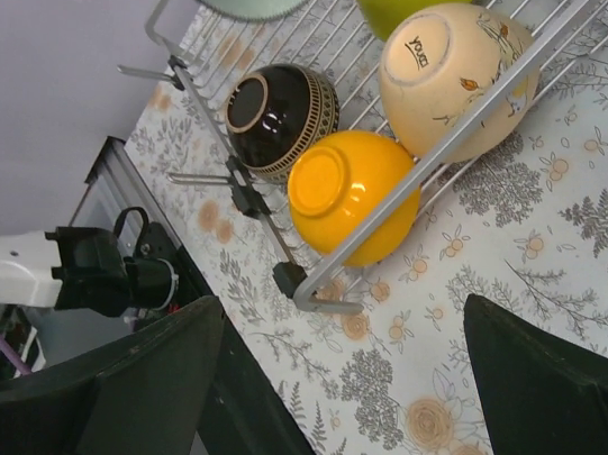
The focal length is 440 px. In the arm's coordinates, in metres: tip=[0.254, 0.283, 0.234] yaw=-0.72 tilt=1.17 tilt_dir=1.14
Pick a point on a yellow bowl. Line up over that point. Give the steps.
Yellow bowl: pixel (342, 176)
Where the gripper would land: (510, 326)
Gap right in the picture ≈ -0.080 m
Gap up in the picture ≈ 0.100 m
Picture right, in the arm's axes = (cos(yaw), sin(yaw)) = (cos(-0.72), sin(-0.72)) = (0.752, -0.659)
Picture up, in the arm's axes = (-sin(yaw), cos(yaw)) = (0.659, 0.752)
Move = gap right × picture right + gap up × picture up = -0.080 × (0.752, -0.659) + 0.100 × (0.659, 0.752) = (0.006, 0.128) m
Goal = tip + move = (0.254, 0.283) + (0.006, 0.128) = (0.260, 0.411) m
Length of the move = √(0.006² + 0.128²) = 0.128 m
Lined up before moving (within 0.02 m)? 0.128 ≥ 0.02, so no
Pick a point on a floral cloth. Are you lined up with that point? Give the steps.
Floral cloth: pixel (574, 226)
Where the gripper would land: (510, 326)
Gap right in the picture ≈ 0.051 m
Gap up in the picture ≈ 0.068 m
Picture right, in the arm's axes = (cos(yaw), sin(yaw)) = (cos(-0.72), sin(-0.72)) = (0.752, -0.659)
Picture up, in the arm's axes = (-sin(yaw), cos(yaw)) = (0.659, 0.752)
Move = gap right × picture right + gap up × picture up = 0.051 × (0.752, -0.659) + 0.068 × (0.659, 0.752) = (0.083, 0.018) m
Goal = tip + move = (0.254, 0.283) + (0.083, 0.018) = (0.337, 0.301) m
Length of the move = √(0.083² + 0.018²) = 0.085 m
Lined up (within 0.02 m)? 0.085 ≥ 0.02, so no
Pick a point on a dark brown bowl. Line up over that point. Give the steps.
Dark brown bowl: pixel (282, 106)
Where the gripper would land: (510, 326)
Gap right in the picture ≈ -0.144 m
Gap up in the picture ≈ 0.178 m
Picture right, in the arm's axes = (cos(yaw), sin(yaw)) = (cos(-0.72), sin(-0.72)) = (0.752, -0.659)
Picture up, in the arm's axes = (-sin(yaw), cos(yaw)) = (0.659, 0.752)
Move = gap right × picture right + gap up × picture up = -0.144 × (0.752, -0.659) + 0.178 × (0.659, 0.752) = (0.009, 0.229) m
Goal = tip + move = (0.254, 0.283) + (0.009, 0.229) = (0.263, 0.512) m
Length of the move = √(0.009² + 0.229²) = 0.229 m
Lined up before moving (within 0.02 m)? 0.229 ≥ 0.02, so no
